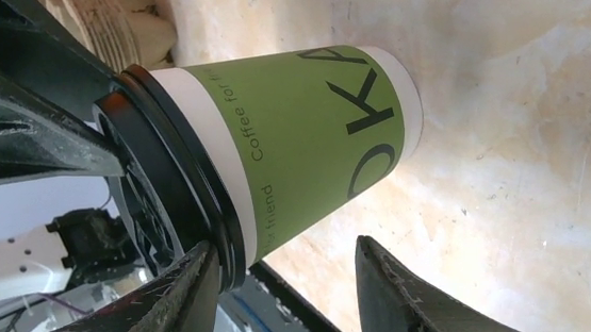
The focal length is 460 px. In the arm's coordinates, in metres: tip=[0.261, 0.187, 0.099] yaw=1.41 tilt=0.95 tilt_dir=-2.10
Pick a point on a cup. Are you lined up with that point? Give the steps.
Cup: pixel (308, 136)
Going straight down, the gripper lands at: (461, 160)
Offset right in the picture ≈ -0.020 m
Offset up in the picture ≈ 0.024 m
Picture right, in the arm's axes = (cos(yaw), sin(yaw)) = (cos(1.41), sin(1.41)) = (0.160, 0.987)
Picture up, in the arm's axes = (-sin(yaw), cos(yaw)) = (-0.987, 0.160)
Move = offset right · picture right + offset up · picture up = -0.020 · (0.160, 0.987) + 0.024 · (-0.987, 0.160) = (-0.027, -0.016) m
Goal = tip + move = (0.261, 0.187) + (-0.027, -0.016) = (0.234, 0.171) m
Length of the move = √((-0.027)² + (-0.016)²) = 0.031 m
Lined up (within 0.02 m)? 0.031 ≥ 0.02, so no
